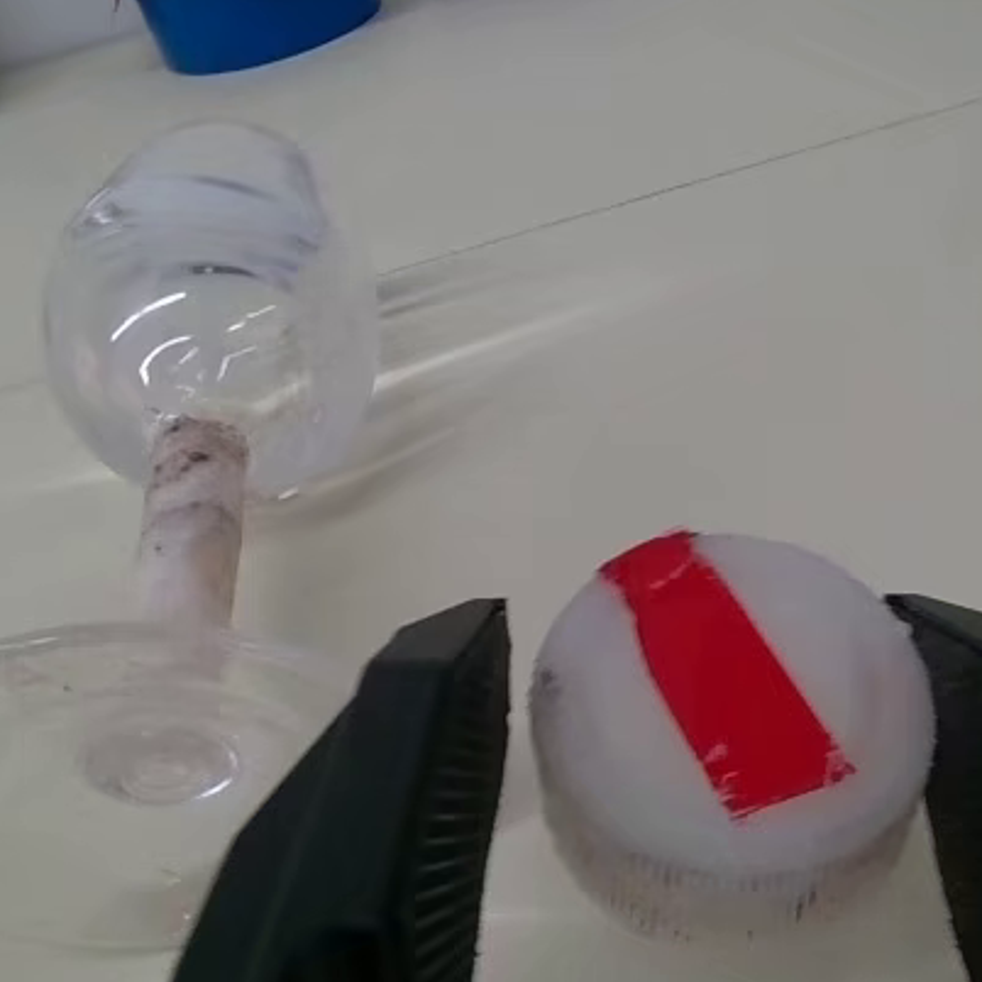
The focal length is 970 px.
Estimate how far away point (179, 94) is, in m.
0.48
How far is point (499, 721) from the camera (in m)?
0.09
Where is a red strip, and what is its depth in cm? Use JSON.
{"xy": [760, 741], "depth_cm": 8.1}
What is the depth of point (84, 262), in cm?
19.3
